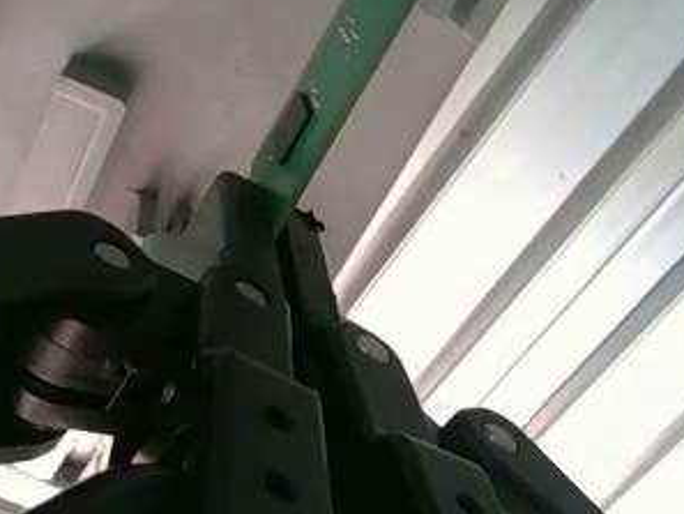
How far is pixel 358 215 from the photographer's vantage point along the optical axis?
0.822 ft

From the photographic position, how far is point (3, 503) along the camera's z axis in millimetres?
293

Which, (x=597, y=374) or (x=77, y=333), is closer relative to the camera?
(x=77, y=333)

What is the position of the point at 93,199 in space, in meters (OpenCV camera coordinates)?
(-0.066, -0.015, 0.237)

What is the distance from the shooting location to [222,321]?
0.116 metres

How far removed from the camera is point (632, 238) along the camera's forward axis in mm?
272

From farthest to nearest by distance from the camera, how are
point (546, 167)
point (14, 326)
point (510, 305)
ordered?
point (510, 305)
point (546, 167)
point (14, 326)

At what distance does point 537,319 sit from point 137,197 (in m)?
0.124

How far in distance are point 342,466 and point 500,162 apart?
6.17 inches

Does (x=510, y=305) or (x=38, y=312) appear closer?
(x=38, y=312)

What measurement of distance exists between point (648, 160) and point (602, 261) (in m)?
0.032

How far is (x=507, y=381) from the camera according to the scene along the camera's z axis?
291 millimetres

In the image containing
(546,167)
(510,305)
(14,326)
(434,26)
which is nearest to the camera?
(14,326)

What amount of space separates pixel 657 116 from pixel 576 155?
0.072 feet

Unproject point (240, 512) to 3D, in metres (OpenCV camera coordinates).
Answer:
(-0.009, 0.022, 0.078)

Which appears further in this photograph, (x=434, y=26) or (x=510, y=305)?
(x=510, y=305)

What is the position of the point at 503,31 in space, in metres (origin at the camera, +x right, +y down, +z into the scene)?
(0.039, -0.056, 0.239)

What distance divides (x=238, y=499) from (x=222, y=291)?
48mm

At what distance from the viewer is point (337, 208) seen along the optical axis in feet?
0.818

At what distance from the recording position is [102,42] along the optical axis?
0.220 metres

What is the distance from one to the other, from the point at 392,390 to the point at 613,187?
0.157 metres

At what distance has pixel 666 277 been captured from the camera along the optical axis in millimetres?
279

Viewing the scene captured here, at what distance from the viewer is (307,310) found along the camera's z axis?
0.140 metres
